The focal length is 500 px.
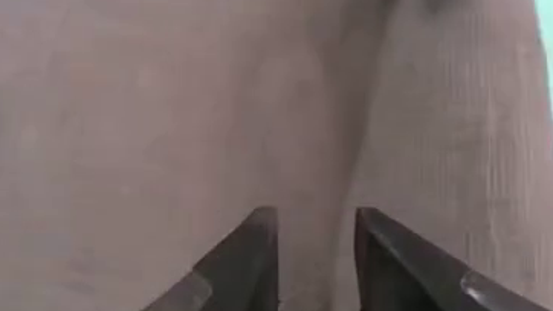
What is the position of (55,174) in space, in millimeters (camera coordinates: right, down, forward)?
(-73, 6, 162)

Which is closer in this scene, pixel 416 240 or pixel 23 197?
pixel 416 240

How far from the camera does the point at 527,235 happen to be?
0.139 m

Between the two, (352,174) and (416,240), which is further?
(352,174)

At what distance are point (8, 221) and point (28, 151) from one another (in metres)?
0.024

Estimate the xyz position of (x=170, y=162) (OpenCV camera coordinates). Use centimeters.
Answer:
(-3.7, 0.2, 17.2)

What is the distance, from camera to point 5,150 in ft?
0.528

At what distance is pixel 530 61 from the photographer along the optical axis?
0.161 metres

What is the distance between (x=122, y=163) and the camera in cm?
16.8

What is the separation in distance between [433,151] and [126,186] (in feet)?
0.331

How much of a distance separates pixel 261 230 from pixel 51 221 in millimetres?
94

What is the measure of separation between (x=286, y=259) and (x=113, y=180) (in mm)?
64

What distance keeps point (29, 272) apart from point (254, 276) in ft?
0.346

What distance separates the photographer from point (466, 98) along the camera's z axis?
15.7 centimetres

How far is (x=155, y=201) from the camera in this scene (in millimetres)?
165

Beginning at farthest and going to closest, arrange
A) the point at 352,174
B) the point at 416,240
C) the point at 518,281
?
1. the point at 352,174
2. the point at 518,281
3. the point at 416,240

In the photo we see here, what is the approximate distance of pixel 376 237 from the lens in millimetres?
90

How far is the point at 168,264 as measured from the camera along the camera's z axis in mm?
158

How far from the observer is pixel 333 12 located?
0.214 meters

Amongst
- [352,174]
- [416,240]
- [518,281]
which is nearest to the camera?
[416,240]

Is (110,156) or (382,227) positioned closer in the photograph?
(382,227)

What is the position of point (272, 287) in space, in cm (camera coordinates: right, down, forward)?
(-0.1, 2.3, 8.8)

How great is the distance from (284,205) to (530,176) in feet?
0.256
